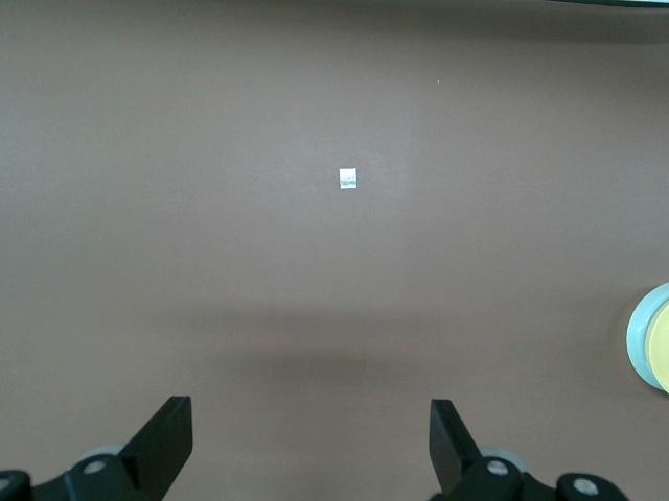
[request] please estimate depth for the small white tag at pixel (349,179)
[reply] 60.2 cm
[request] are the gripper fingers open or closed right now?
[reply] open, with a gap between them
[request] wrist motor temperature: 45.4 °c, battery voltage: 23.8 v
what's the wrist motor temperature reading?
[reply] the wrist motor is at 45.4 °c.
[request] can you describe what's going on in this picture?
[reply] a camera looks at a plain greyish-brown surface with a small white square near the middle. two black gripper fingers poke in from the bottom, and a round light blue and yellow object is partly cut off at the right edge.
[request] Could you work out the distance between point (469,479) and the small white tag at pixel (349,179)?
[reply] 52.9 cm
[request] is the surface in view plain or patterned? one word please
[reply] plain
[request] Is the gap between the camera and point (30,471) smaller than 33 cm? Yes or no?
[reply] no
